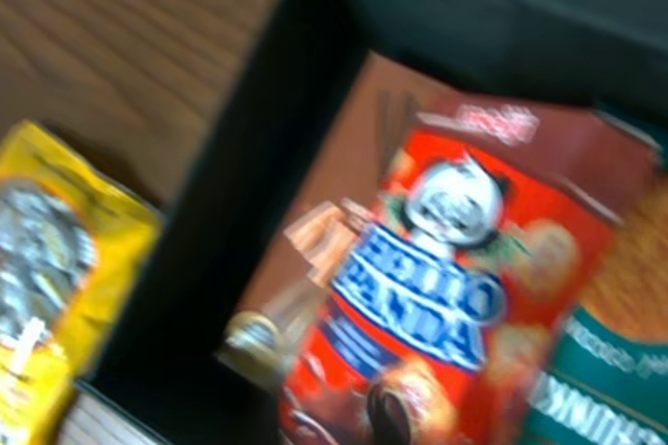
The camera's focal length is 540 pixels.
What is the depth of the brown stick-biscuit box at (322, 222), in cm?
22.9
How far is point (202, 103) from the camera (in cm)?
27.6
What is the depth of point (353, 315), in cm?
16.2
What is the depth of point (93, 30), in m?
0.30
